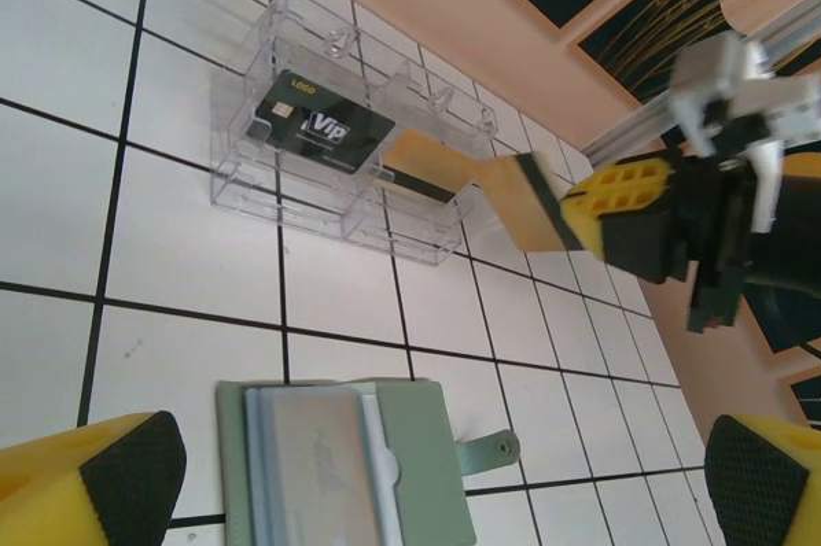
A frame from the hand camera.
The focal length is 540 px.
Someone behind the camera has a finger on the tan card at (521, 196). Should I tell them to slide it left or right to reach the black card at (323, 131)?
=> left
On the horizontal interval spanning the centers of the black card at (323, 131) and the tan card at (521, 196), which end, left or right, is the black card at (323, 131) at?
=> left
